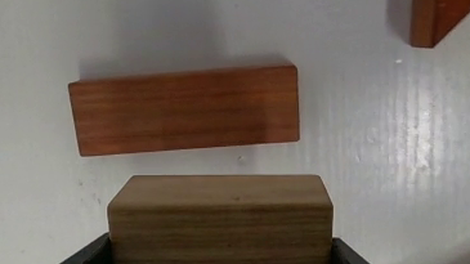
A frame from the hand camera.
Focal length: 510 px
Input: From where this photo was taken, how far away is the reddish bar?
Output: Looks like 20.0 centimetres.
Input: I'd like to know the width of the reddish bar.
Output: Just about 3.0 centimetres.
Input: What's the span of the reddish bar along its longest direction?
Output: It's 9.0 centimetres long.
Input: Find the distance between the dull brown block and the camera.
Output: Approximately 13.5 centimetres.
